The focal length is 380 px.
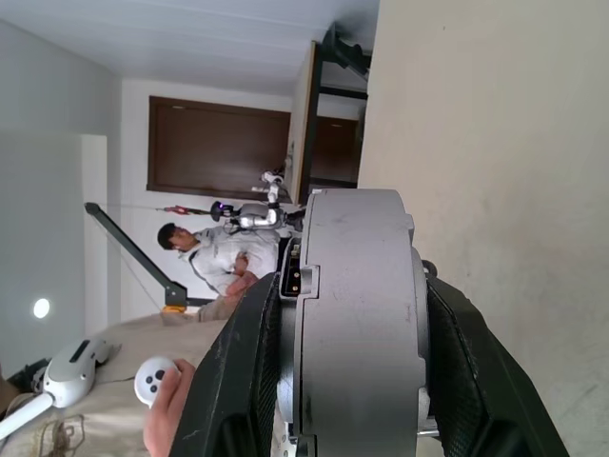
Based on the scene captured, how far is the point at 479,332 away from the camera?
7.1 centimetres

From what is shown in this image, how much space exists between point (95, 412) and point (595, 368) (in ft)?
1.88

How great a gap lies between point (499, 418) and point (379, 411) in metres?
0.02

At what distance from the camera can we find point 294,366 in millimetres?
74

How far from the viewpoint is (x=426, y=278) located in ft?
0.29

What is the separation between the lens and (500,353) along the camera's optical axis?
6.8 cm

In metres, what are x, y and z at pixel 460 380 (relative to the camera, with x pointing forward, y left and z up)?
(0.067, -0.029, -0.028)

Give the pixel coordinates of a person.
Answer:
[220,258]

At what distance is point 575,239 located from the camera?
0.584ft

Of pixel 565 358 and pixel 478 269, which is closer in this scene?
pixel 565 358

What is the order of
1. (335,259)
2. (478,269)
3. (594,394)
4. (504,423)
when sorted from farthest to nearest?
1. (478,269)
2. (594,394)
3. (335,259)
4. (504,423)

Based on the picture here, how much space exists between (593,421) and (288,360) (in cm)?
17.1

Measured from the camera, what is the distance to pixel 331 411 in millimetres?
73

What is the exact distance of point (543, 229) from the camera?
197 mm

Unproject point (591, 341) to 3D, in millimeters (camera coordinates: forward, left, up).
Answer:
(172, -135, -54)

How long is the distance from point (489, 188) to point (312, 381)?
219 millimetres

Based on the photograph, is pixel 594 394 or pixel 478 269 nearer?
pixel 594 394

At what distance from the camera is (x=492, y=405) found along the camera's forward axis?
6.2 cm

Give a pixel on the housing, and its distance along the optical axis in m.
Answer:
(356,323), 0.075 m
